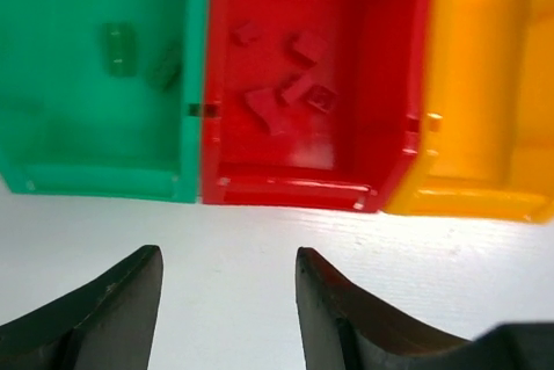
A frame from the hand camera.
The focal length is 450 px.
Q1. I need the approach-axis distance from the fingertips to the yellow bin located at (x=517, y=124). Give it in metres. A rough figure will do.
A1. 0.17 m along the approach axis.

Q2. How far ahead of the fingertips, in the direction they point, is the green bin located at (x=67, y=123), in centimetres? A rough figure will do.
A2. Still 16 cm.

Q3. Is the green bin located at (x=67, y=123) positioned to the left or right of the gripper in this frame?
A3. That's left.

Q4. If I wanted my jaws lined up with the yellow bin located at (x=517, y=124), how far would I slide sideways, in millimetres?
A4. 204 mm right, roughly.

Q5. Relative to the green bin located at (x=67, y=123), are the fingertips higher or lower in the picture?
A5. In the picture, the fingertips appear lower than the green bin located at (x=67, y=123).

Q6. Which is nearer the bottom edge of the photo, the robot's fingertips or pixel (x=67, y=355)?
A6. Pixel (x=67, y=355) is nearer the bottom of the photo than the robot's fingertips.

